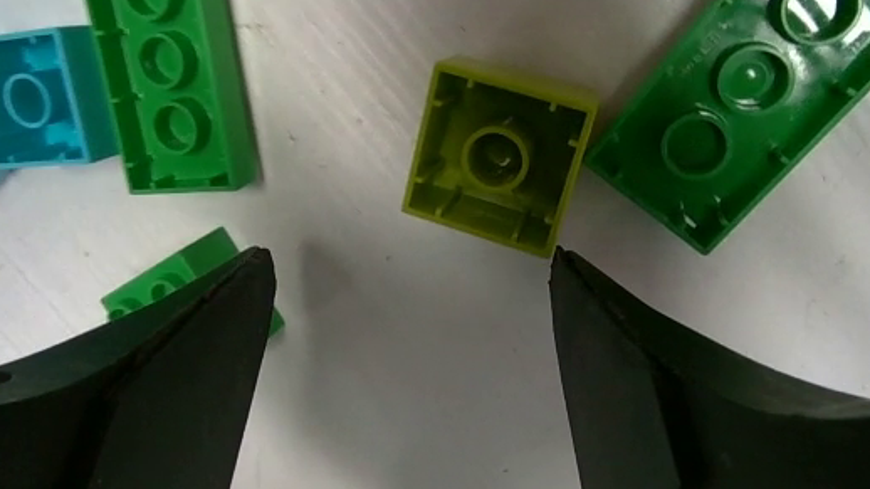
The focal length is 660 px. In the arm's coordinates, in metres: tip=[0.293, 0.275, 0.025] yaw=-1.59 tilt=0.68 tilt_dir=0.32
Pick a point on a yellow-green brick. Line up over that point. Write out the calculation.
Yellow-green brick: at (499, 157)
Where the gripper would land: (425, 249)
Offset right in the picture ≈ 0.020 m
Offset up in the picture ≈ 0.027 m
Picture right, in the arm's axes = (cos(yaw), sin(yaw)) = (cos(-1.59), sin(-1.59)) = (-0.019, -1.000)
Picture up, in the arm's axes = (-sin(yaw), cos(yaw)) = (1.000, -0.019)
Move = offset right · picture right + offset up · picture up = 0.020 · (-0.019, -1.000) + 0.027 · (1.000, -0.019) = (0.027, -0.021) m
Goal = tip + move = (0.293, 0.275) + (0.027, -0.021) = (0.320, 0.254) m
Distance to move = √(0.027² + (-0.021)²) = 0.034 m
Lined up before the move (within 0.02 m)? 0.034 ≥ 0.02, so no
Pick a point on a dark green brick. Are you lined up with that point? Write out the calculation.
Dark green brick: at (775, 63)
Where the gripper would land: (425, 249)
Offset right in the picture ≈ 0.070 m
Offset up in the picture ≈ 0.047 m
Picture right, in the arm's axes = (cos(yaw), sin(yaw)) = (cos(-1.59), sin(-1.59)) = (-0.019, -1.000)
Picture up, in the arm's axes = (-sin(yaw), cos(yaw)) = (1.000, -0.019)
Move = offset right · picture right + offset up · picture up = 0.070 · (-0.019, -1.000) + 0.047 · (1.000, -0.019) = (0.046, -0.071) m
Goal = tip + move = (0.293, 0.275) + (0.046, -0.071) = (0.339, 0.204) m
Distance to move = √(0.046² + (-0.071)²) = 0.085 m
Lined up (within 0.02 m)? 0.085 ≥ 0.02, so no
